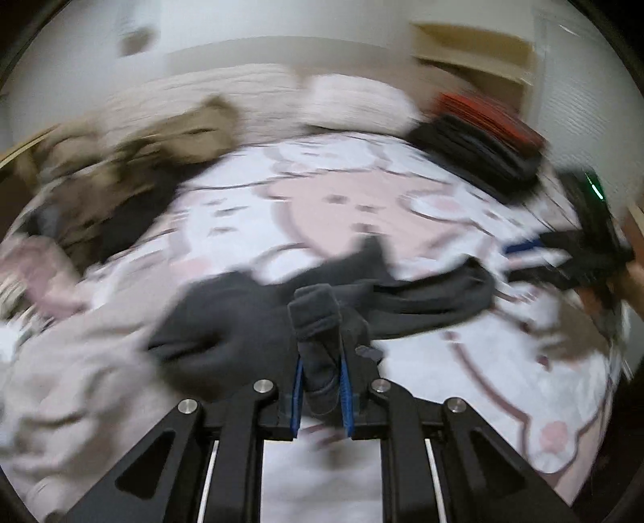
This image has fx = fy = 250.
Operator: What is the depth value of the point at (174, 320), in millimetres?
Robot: The camera is separated from the point at (174, 320) by 155 millimetres.
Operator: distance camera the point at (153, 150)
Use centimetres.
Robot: Measured from the camera, the point at (153, 150) is 36.0 centimetres away.
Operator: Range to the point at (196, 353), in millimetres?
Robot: The point at (196, 353) has a depth from the camera of 160 millimetres.
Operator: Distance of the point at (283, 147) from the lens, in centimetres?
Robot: The depth of the point at (283, 147) is 59.3 centimetres.
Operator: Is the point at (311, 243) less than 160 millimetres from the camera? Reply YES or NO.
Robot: NO
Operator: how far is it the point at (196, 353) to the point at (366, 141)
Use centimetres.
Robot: The distance of the point at (196, 353) from the point at (366, 141) is about 66.3 centimetres.
